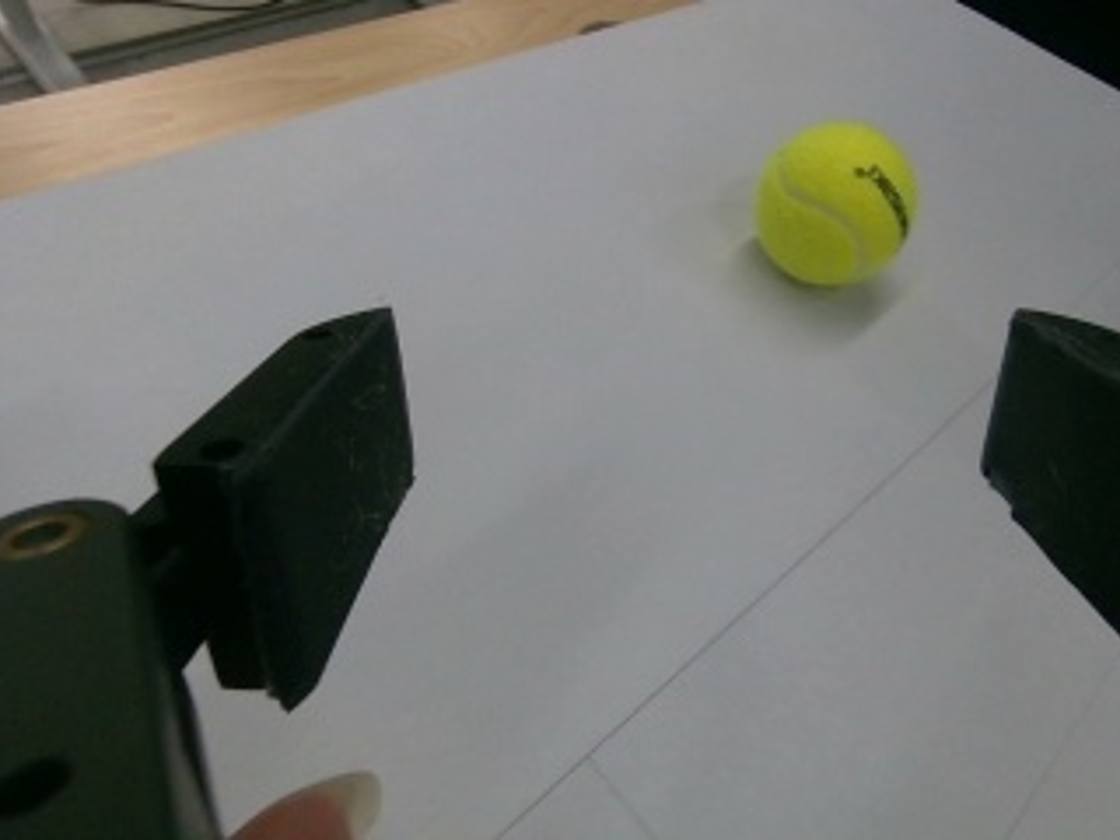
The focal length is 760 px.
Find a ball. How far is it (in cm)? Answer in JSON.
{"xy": [838, 197], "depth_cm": 29.0}
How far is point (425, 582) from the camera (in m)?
0.225
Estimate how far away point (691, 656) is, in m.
0.223
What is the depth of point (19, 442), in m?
0.233
